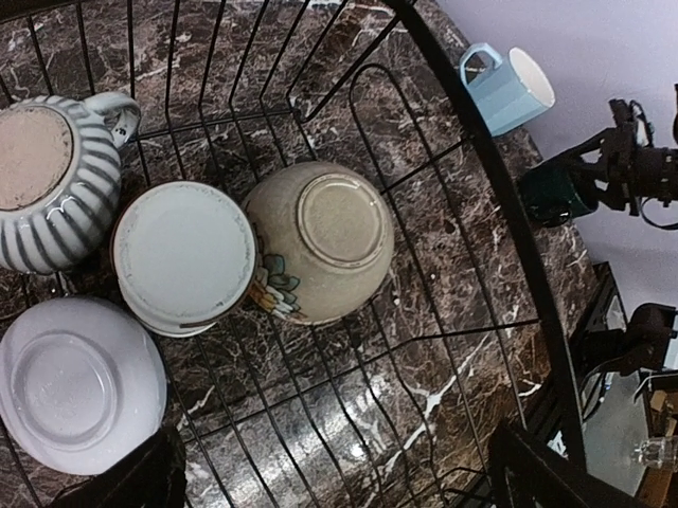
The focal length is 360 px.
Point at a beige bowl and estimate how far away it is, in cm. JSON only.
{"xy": [318, 238], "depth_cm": 20.3}
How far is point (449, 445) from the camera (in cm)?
30.9
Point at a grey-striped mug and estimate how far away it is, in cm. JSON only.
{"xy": [54, 180], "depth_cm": 13.2}
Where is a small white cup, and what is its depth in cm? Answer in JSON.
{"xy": [182, 257], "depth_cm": 14.8}
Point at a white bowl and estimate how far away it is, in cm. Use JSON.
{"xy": [79, 386], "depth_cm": 13.9}
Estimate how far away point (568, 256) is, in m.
0.474
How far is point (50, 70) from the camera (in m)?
0.224
